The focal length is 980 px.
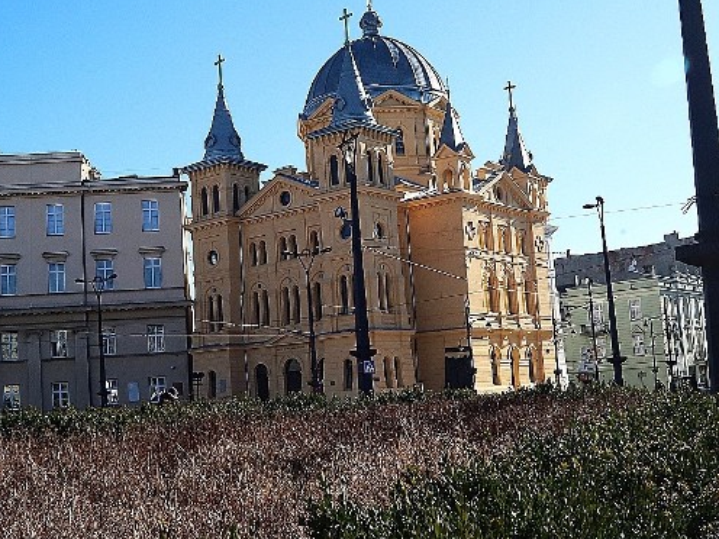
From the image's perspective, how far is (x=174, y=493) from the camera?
9.33 m

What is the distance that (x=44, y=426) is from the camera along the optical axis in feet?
57.2

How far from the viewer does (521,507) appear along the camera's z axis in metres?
4.69

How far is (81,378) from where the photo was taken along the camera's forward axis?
55091mm

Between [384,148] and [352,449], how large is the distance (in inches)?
1641

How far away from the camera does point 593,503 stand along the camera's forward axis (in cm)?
492

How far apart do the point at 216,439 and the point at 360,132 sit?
1525 inches

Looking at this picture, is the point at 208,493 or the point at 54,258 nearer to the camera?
the point at 208,493

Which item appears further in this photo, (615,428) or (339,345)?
(339,345)

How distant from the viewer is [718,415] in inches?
390

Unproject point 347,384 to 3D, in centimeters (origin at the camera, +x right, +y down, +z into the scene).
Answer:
(-63, 580, 4945)

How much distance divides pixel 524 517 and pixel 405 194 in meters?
50.7

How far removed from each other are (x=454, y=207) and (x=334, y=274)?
8829 millimetres

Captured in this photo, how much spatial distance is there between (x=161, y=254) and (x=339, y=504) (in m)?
53.2

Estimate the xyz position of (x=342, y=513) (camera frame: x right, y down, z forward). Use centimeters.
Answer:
(-8, 117, 471)

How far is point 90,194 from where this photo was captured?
57262 mm

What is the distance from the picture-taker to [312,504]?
5.22 meters

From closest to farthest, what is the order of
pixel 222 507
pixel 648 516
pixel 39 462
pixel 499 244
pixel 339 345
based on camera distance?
pixel 648 516 → pixel 222 507 → pixel 39 462 → pixel 339 345 → pixel 499 244

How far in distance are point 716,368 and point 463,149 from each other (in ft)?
161

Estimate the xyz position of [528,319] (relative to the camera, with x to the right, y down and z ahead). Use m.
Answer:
(10.49, 3.11, 61.32)

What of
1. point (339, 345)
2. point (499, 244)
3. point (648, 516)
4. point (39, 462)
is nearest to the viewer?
point (648, 516)

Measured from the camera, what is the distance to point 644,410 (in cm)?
1192

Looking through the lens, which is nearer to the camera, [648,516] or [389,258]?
[648,516]
